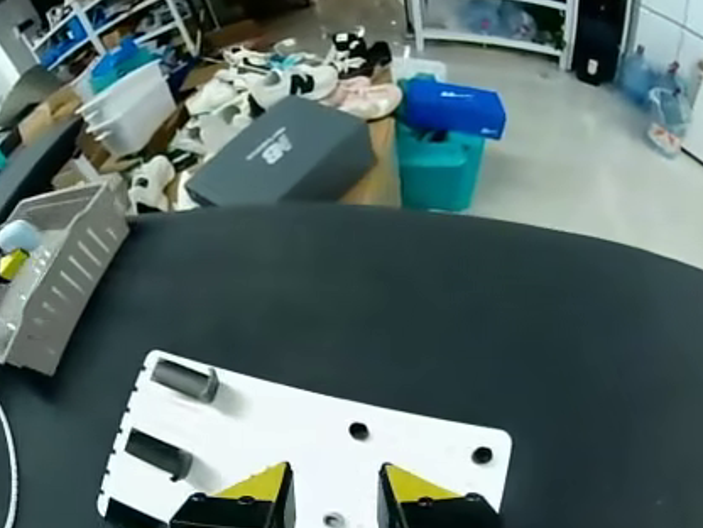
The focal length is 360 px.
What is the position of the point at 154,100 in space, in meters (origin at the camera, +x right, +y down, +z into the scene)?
(-0.915, -0.837, 1.410)

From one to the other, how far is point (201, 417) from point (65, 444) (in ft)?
0.611

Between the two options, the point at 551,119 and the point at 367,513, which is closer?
the point at 367,513

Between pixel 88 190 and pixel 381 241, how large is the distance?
381 mm

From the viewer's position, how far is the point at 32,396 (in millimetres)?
280

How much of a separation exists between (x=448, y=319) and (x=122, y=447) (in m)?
0.287

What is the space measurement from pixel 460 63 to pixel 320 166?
7.467 feet

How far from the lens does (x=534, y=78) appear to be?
206.7 centimetres

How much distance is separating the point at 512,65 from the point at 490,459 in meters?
2.867

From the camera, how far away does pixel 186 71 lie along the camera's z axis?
236.9 centimetres

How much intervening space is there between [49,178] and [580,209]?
2085 mm

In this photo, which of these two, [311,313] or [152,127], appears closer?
[311,313]

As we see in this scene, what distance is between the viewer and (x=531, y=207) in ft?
4.379

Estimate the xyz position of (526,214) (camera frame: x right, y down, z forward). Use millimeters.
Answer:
(701, -226, 1317)

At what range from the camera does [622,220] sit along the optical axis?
123.9 cm

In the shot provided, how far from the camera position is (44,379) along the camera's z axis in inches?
11.46

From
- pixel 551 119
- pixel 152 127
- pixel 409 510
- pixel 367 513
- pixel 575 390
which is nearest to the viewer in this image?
pixel 409 510

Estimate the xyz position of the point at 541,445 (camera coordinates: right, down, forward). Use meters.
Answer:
(0.129, 0.114, 0.190)

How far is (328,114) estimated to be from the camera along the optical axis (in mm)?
688

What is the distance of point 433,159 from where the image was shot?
1.084 meters

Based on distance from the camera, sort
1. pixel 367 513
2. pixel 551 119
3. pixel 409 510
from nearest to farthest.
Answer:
pixel 409 510 < pixel 367 513 < pixel 551 119

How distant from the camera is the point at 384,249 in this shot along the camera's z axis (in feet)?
1.007

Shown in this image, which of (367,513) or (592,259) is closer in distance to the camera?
(367,513)
